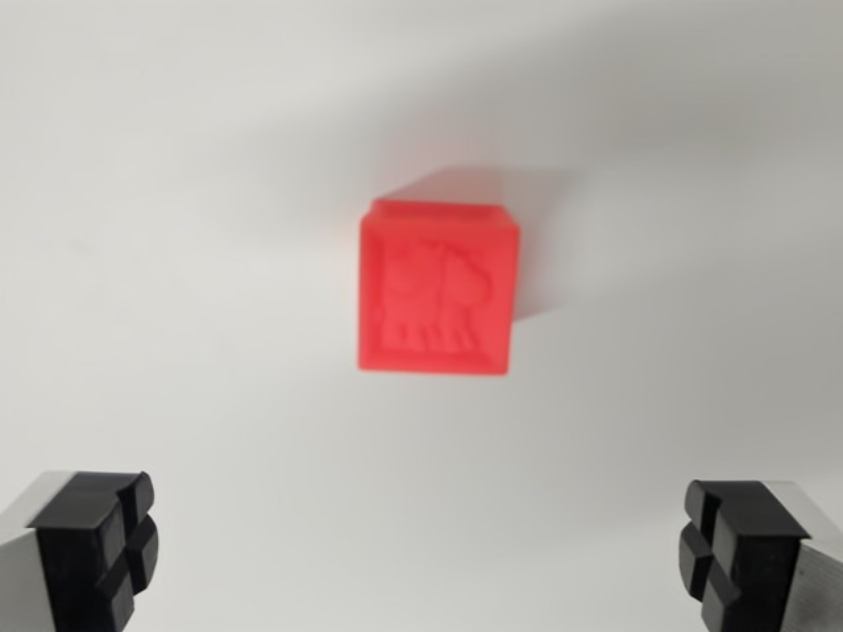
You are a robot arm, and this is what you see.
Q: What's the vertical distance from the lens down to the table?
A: The camera is at 27.5 cm.
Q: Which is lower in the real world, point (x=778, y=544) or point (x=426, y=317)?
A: It's point (x=426, y=317).
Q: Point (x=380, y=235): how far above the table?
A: Its height is 5.4 cm.
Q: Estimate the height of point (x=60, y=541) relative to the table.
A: Its height is 19.4 cm.
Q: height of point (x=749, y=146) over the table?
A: It's 0.0 cm up.
